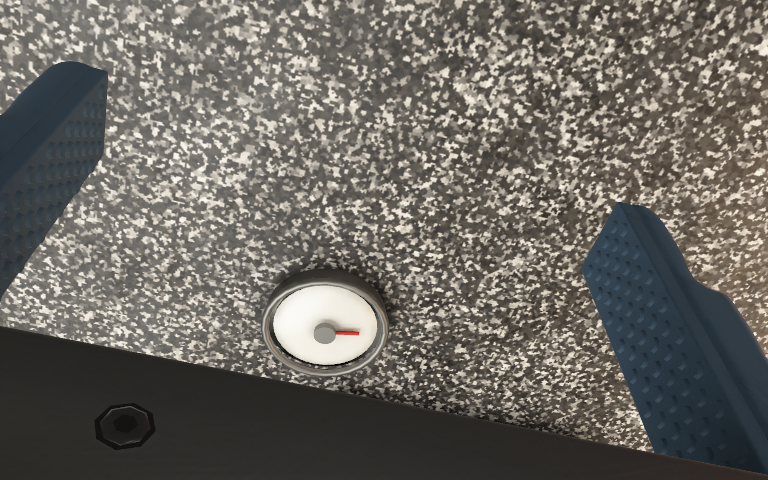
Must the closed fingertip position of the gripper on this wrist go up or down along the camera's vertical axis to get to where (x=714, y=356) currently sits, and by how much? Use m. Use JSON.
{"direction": "down", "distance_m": 0.033}

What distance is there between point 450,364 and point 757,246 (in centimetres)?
23.8

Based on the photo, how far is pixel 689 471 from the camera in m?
0.072

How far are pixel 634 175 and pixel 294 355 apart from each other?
274 millimetres

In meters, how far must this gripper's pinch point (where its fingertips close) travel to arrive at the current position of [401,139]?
0.290

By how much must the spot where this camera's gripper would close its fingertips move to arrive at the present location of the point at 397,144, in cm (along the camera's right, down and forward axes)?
(1.2, -4.7, 28.7)

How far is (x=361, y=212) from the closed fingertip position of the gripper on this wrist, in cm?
31.5

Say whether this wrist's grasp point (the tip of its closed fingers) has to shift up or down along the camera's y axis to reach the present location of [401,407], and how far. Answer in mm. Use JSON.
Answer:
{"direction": "down", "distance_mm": 30}

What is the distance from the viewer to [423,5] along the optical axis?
1.285ft

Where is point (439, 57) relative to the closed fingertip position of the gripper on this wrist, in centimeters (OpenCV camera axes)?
(3.7, -9.4, 25.6)

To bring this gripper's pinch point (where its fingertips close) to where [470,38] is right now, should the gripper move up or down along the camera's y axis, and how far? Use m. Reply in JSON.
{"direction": "up", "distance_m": 0.104}

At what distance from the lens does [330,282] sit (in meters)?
0.478

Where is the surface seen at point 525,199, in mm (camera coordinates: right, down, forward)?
(95, -27, 463)

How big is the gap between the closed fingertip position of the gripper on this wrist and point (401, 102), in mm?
281

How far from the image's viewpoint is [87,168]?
13.6 cm

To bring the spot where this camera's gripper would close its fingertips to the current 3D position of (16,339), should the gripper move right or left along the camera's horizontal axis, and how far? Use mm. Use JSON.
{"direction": "left", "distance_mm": 29}

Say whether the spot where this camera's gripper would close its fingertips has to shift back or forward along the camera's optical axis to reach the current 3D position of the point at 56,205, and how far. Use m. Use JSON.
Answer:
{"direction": "back", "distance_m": 0.027}

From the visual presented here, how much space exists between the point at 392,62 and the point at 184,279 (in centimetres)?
21.6

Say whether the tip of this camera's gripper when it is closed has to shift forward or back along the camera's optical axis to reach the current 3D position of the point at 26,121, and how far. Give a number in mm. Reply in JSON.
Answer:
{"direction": "back", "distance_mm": 39}

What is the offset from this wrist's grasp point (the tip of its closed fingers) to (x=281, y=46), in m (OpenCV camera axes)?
(-0.056, -0.099, 0.251)
